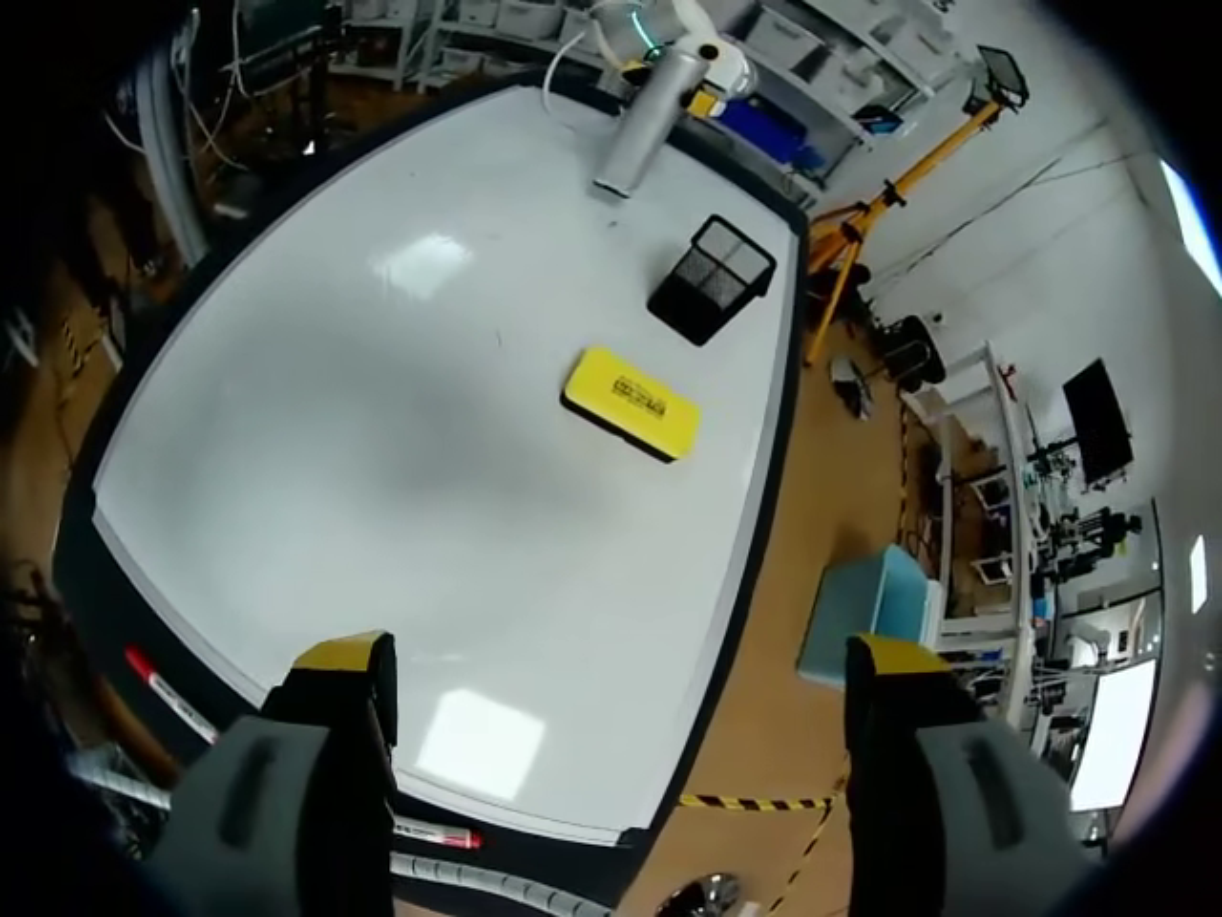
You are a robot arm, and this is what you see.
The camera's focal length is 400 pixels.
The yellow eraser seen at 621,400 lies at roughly 12.0 in from the camera.
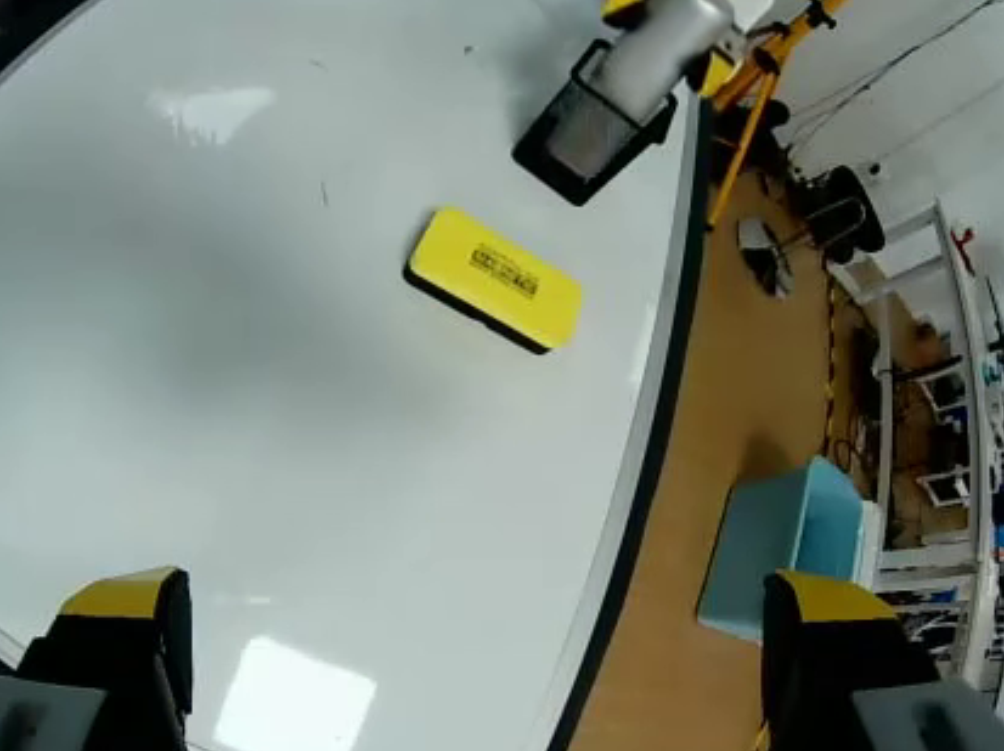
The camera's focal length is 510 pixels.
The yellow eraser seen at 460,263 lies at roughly 11.9 in from the camera.
